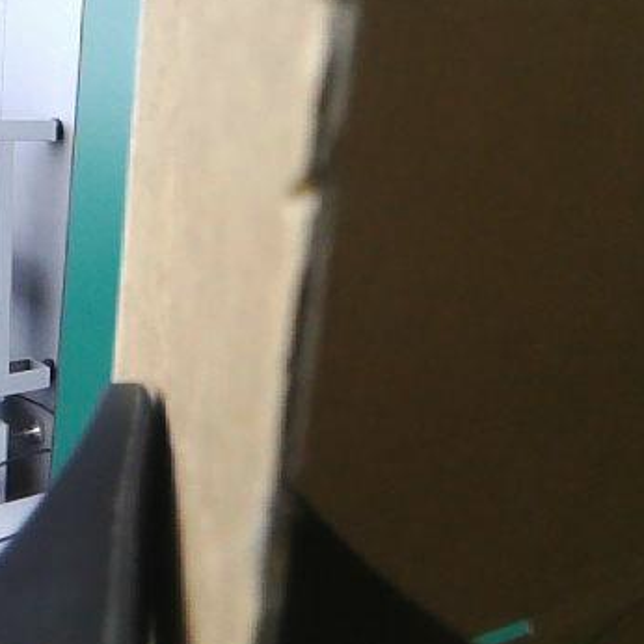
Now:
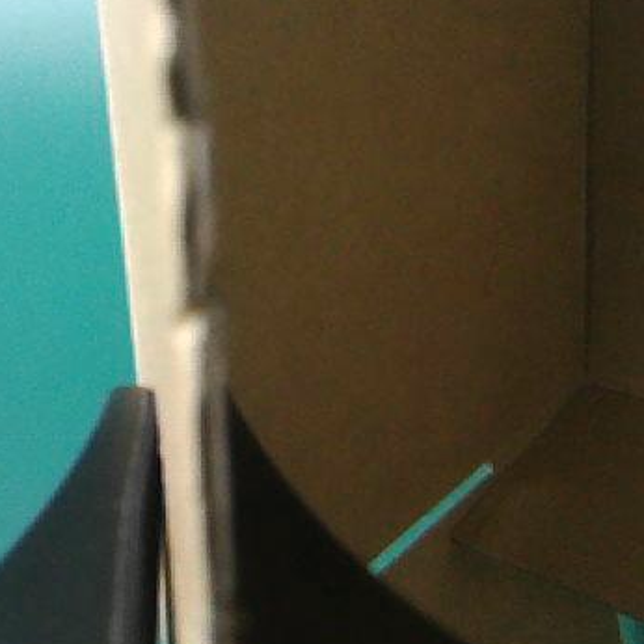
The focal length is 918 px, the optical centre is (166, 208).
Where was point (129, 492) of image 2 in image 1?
on the gripper
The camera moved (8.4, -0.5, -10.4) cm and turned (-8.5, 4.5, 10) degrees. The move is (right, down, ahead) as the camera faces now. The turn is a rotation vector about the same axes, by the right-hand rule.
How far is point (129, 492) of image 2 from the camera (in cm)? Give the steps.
Match in image 1: it moves with the camera, so can't triangulate
Estimated depth: about 8.8 cm
